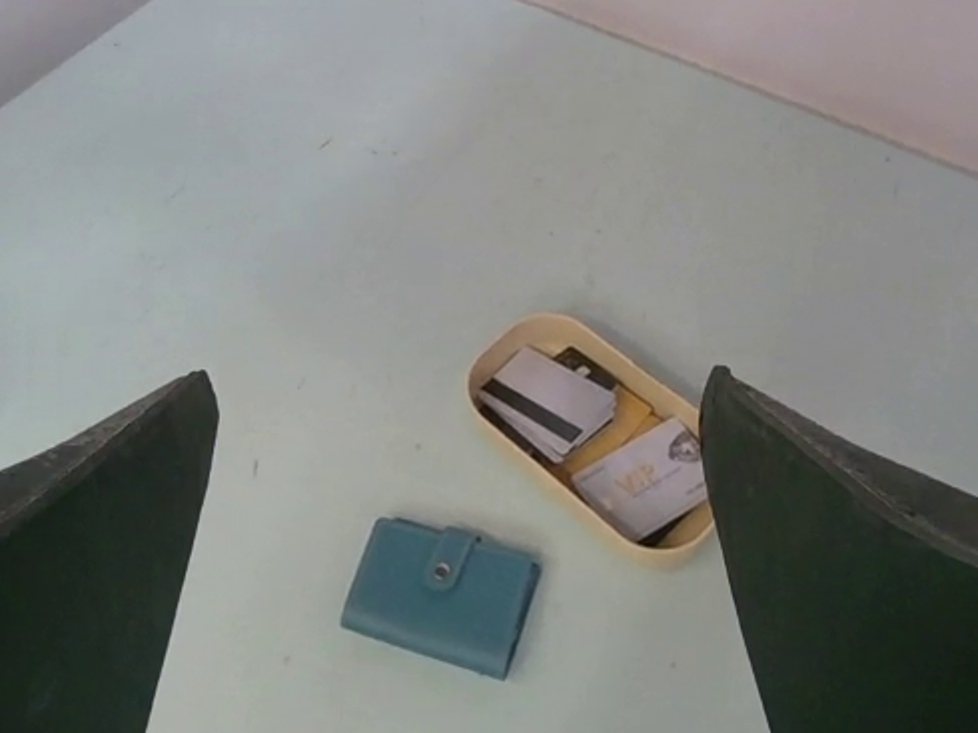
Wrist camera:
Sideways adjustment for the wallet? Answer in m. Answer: 0.01 m to the left
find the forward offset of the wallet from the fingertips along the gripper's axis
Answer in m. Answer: around 0.10 m
